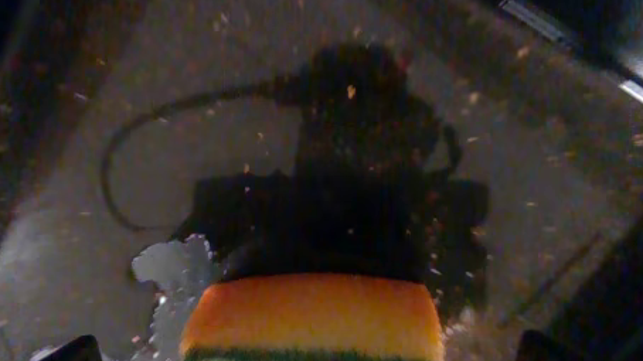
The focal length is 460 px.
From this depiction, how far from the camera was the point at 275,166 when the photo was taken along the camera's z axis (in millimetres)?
111

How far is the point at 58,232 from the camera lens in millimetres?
118

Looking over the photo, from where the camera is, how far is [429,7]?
0.337 ft

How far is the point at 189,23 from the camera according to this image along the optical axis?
0.351 ft

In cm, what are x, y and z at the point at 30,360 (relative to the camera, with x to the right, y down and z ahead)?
(-8.2, 5.1, 12.5)

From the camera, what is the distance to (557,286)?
11.2 centimetres

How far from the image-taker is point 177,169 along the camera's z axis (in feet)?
0.371

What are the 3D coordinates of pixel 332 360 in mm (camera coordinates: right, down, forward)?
(2, 37, 92)

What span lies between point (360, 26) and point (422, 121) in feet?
0.084

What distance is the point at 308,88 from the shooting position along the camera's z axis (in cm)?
10.8

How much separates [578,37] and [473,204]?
1.69 inches

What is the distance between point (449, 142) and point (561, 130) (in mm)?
25

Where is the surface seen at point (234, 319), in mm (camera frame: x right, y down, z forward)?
(-19, 30, 98)

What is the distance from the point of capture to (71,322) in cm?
12.2

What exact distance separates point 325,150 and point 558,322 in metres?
0.072

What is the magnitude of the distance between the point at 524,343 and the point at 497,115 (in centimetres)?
5.0

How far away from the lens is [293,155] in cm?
11.1

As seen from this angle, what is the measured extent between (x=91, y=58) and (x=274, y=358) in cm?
8.2
